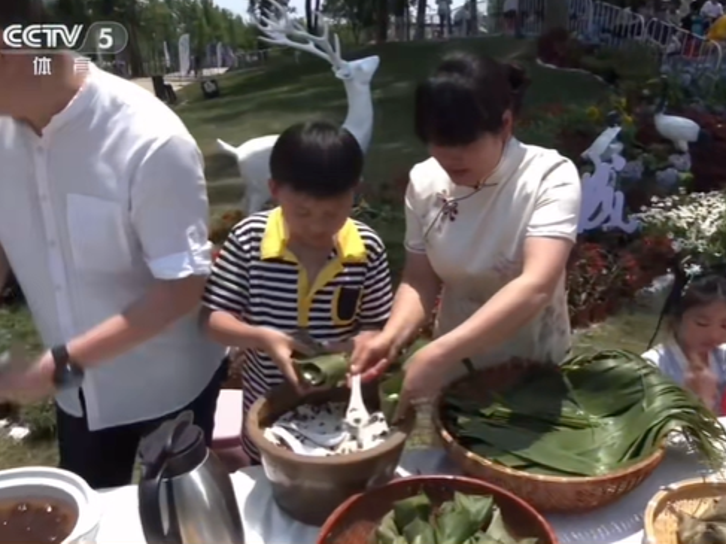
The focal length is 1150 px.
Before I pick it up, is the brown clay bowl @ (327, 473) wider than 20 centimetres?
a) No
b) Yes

b

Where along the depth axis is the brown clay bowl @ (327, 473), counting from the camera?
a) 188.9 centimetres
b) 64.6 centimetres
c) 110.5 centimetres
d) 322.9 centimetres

a

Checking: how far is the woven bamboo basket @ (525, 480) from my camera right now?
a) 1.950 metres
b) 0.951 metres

a

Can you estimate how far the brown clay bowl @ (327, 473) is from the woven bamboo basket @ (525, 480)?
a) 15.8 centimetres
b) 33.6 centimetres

b

